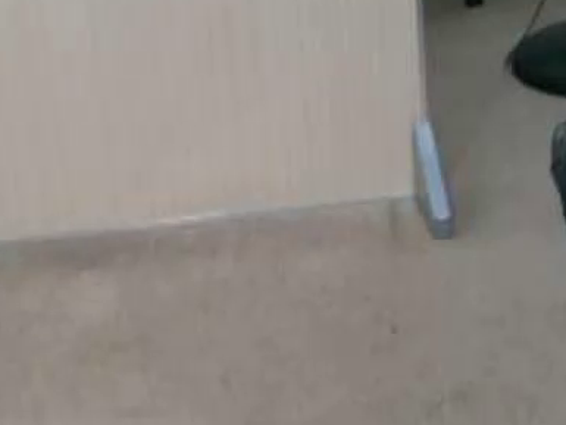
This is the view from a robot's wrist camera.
If I'm looking through this camera, how far away is the surface at [163, 322]?

1.055 metres

If I'm looking through this camera, how far away is the surface at [15, 155]?

1.259 metres

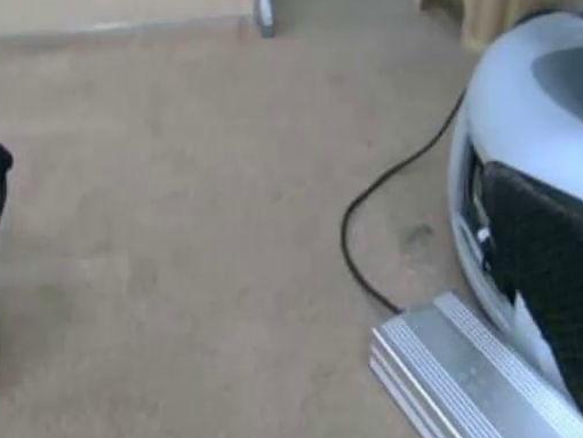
If I'm looking through this camera, how far away is the surface at [256, 317]?

0.738 metres

If I'm looking through this camera, how far away is the surface at [302, 7]?

1.596 metres

